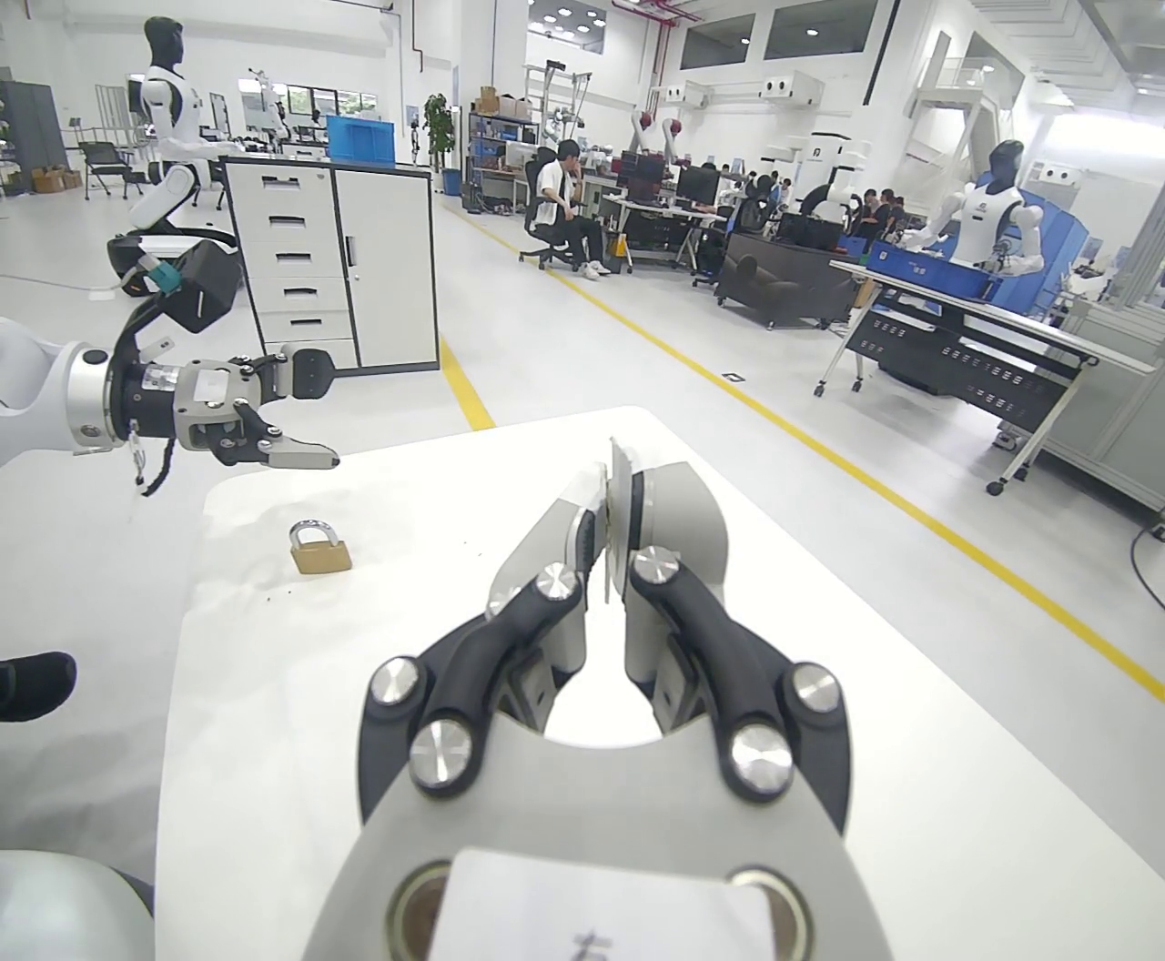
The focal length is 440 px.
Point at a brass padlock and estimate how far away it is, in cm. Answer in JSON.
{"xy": [313, 555], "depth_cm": 39.3}
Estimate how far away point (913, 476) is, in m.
1.987
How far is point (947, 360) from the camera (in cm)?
210.3
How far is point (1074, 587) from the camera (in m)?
1.480
